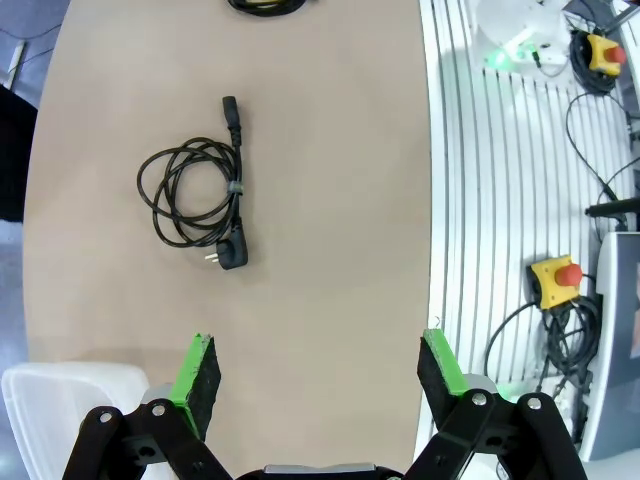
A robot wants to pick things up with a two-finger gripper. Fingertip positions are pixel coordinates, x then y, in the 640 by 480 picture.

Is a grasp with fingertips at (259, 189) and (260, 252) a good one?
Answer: No

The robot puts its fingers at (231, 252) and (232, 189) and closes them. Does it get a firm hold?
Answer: No

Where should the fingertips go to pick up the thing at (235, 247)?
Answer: [[213, 202], [249, 200]]

